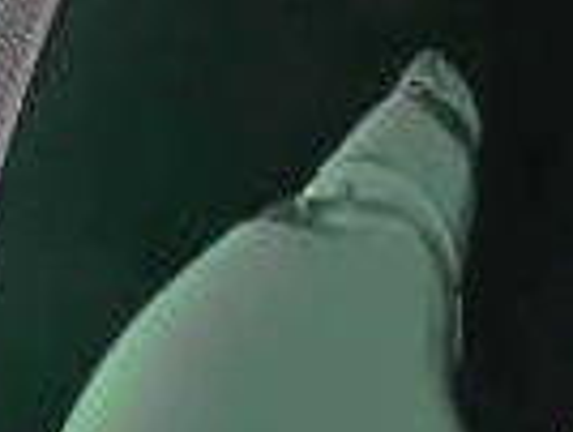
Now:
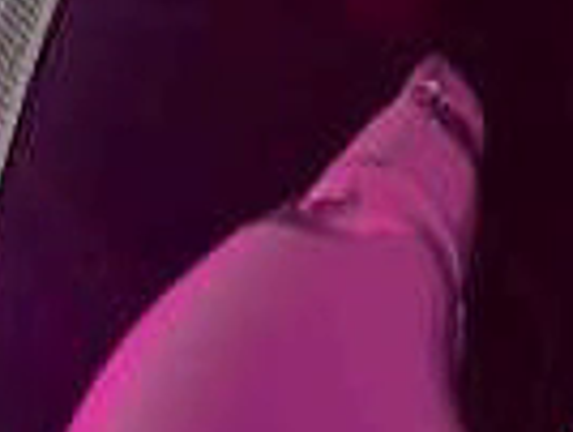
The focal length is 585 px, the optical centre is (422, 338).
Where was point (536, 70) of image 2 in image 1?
[535, 83]
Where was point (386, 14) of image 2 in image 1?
[388, 23]
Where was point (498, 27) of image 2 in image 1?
[498, 39]
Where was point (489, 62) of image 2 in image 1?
[489, 73]
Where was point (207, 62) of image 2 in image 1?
[209, 64]
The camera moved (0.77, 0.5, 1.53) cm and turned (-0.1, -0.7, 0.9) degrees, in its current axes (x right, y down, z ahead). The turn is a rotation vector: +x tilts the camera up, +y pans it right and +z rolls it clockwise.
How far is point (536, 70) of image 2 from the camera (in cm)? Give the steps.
In image 1: (535, 83)
Lens distortion: too large to triangulate
Estimated depth ≈ 77.8 cm
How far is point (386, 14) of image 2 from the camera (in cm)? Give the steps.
In image 1: (388, 23)
Lens distortion: too large to triangulate
Estimated depth ≈ 90.9 cm
